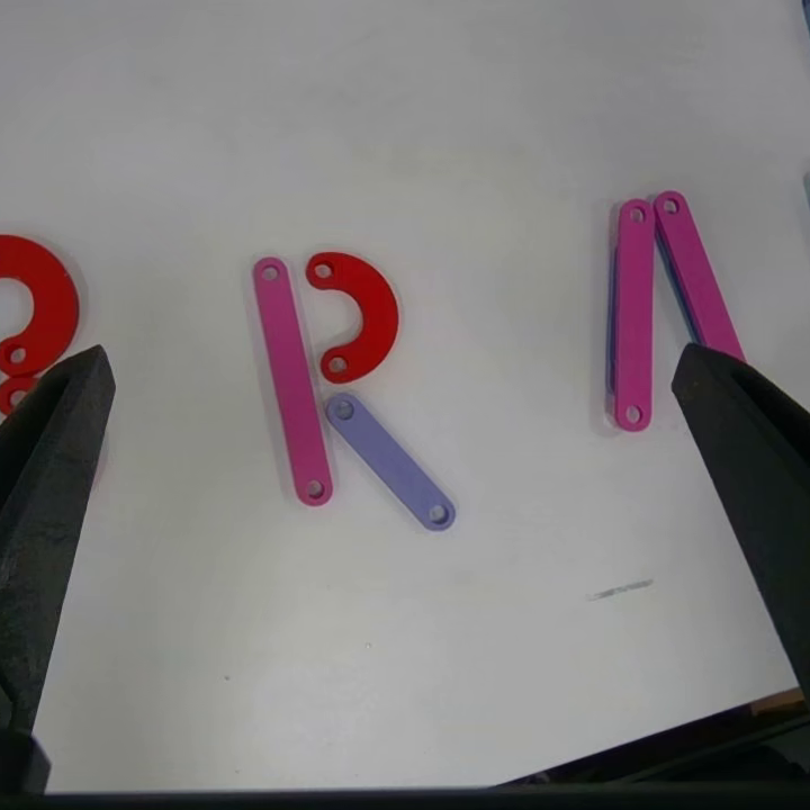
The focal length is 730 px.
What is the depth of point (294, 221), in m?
0.386
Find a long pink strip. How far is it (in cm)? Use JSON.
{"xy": [635, 221], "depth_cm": 40.4}
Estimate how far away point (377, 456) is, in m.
0.368
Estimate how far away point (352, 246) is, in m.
0.389
